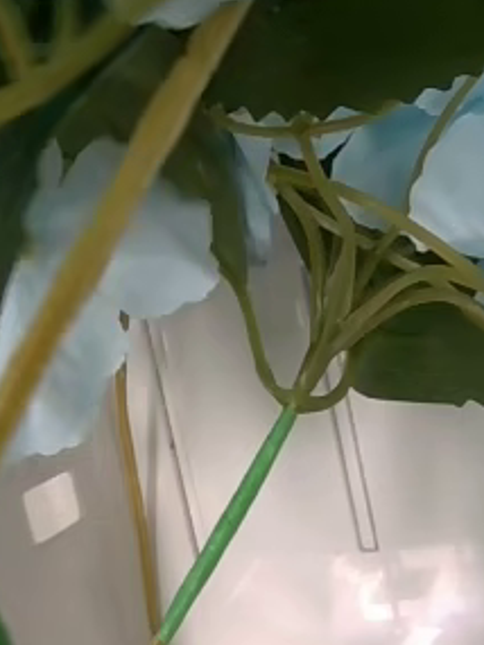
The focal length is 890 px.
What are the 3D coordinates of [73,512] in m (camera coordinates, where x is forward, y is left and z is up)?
(0.241, 0.046, -0.052)

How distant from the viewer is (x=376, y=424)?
0.751ft

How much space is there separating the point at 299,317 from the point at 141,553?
87mm

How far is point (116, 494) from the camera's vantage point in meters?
0.25

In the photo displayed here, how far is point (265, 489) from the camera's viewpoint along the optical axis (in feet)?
0.80

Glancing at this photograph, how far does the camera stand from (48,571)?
0.752 feet

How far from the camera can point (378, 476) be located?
0.756 ft

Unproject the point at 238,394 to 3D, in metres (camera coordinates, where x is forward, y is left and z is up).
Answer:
(0.242, 0.001, -0.020)

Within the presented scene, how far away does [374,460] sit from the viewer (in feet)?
0.76

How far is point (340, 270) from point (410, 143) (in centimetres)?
2.8

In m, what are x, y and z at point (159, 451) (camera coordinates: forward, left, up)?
(0.253, 0.024, -0.037)

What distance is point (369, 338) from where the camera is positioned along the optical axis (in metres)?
0.20

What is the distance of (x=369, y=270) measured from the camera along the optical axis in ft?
0.58

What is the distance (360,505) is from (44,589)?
3.35 inches

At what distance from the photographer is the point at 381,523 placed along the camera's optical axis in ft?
0.76
